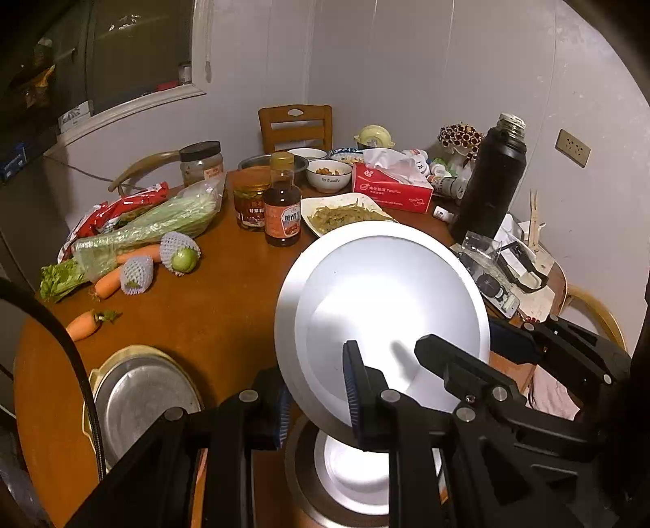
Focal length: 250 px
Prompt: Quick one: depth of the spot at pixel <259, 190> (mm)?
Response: ~380 millimeters

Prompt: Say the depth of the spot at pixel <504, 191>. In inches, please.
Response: ~13.6 inches

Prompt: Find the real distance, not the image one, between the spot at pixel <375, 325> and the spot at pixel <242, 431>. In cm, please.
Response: ~9.9 centimeters

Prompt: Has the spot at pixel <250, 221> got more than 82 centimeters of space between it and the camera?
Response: nope

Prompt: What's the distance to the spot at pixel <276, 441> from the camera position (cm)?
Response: ~6.7 centimeters

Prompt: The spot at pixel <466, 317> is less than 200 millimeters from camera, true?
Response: yep

